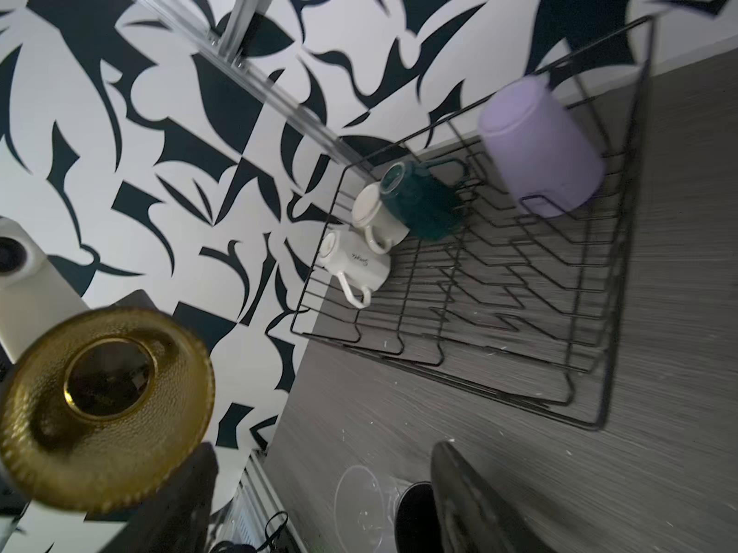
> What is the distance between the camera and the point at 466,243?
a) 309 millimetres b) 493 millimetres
b
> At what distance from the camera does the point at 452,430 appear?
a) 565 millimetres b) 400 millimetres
b
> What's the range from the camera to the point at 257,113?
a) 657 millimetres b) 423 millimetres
a
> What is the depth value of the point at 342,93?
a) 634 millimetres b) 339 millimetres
a
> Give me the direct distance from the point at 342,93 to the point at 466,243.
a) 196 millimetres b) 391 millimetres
b
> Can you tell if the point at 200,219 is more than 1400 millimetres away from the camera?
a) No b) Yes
a
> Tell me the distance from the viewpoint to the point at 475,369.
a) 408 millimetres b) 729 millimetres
a
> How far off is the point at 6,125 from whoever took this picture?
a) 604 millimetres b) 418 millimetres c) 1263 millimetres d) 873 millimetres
b
